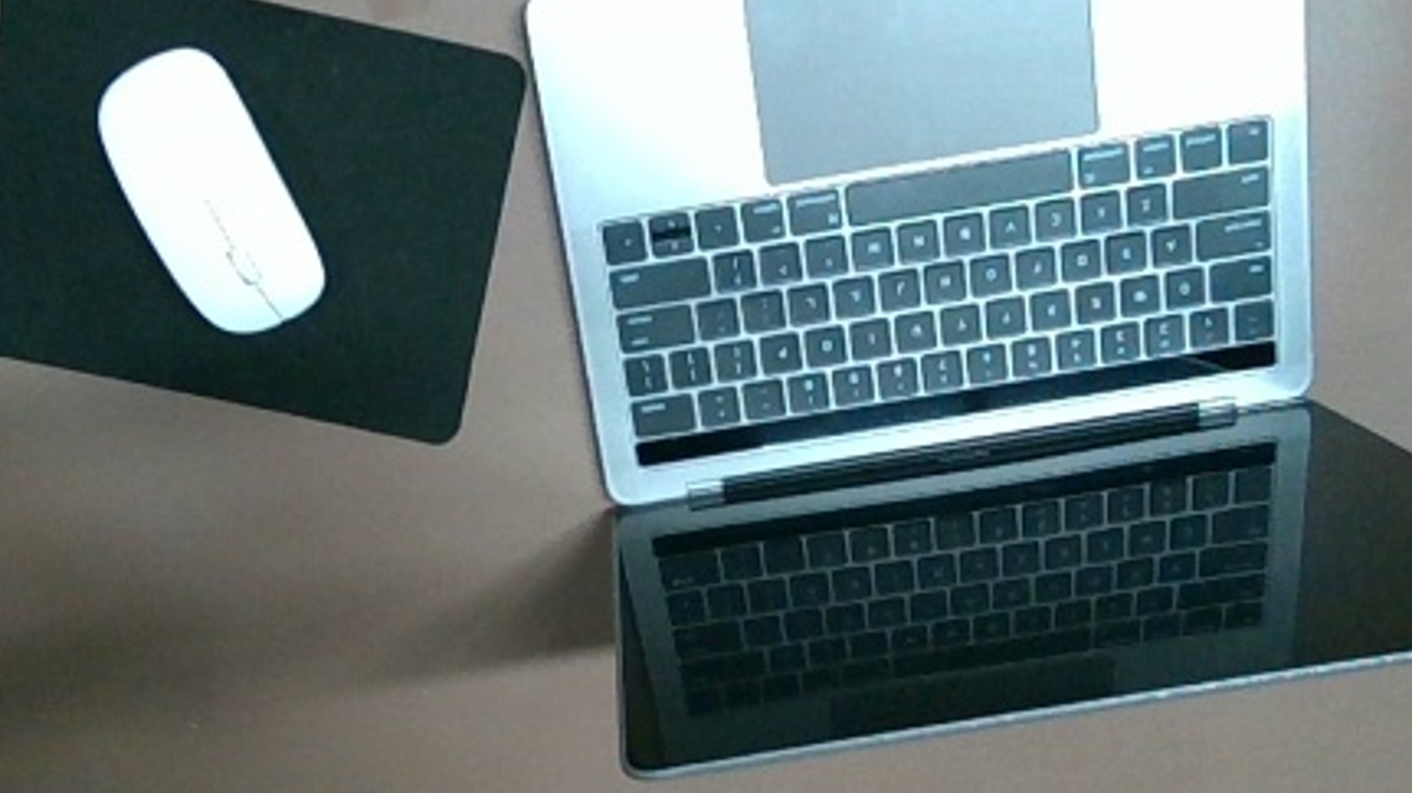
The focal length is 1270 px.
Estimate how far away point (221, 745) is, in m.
0.571
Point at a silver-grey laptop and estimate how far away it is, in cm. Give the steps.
Position in the image: (909, 198)
Endpoints: (568, 256), (1305, 133)
Span in the image = √((1305 - 568)² + (256 - 133)²) = 747 px
Physical span ≈ 30.1 cm
Depth = focal length · physical span / span in the image = 1270 · 30.1 / 747 = 51.2 cm
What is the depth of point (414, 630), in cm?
55.9
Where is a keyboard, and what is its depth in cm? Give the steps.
Position in the image: (1099, 257)
Endpoints: (619, 341), (1272, 237)
Span in the image = √((1272 - 619)² + (341 - 237)²) = 661 px
Physical span ≈ 27.1 cm
Depth = focal length · physical span / span in the image = 1270 · 27.1 / 661 = 52.1 cm
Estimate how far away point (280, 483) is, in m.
0.541
